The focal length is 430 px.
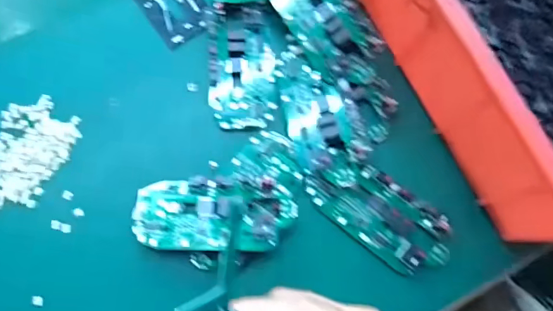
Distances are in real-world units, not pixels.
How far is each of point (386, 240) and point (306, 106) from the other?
100 mm

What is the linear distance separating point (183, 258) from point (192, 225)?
0.075ft

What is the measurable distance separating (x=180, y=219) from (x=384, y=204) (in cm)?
13.1

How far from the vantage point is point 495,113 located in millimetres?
234

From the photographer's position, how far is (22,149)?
0.878ft

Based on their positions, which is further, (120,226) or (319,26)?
(319,26)

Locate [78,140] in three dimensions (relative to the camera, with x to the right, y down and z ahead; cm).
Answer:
(-13.3, -1.0, 27.7)

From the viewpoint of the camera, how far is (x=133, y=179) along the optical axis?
0.899 feet

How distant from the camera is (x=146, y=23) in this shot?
30.0cm

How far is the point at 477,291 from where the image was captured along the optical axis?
0.28m

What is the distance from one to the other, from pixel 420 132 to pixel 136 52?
20.6cm

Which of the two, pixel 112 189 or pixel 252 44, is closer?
pixel 112 189

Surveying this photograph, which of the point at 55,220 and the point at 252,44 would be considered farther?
the point at 252,44

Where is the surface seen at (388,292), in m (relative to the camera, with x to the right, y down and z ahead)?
(0.069, 0.085, 0.278)

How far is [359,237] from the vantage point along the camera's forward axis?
282mm

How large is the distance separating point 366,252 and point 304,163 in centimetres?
6.8

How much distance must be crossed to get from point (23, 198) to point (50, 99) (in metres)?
0.07

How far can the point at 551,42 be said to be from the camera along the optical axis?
12.32 inches

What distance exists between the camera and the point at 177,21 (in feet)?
0.99

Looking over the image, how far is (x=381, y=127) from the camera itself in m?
0.30

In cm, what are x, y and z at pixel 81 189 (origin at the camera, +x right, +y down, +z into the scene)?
(-12.7, 2.2, 27.0)
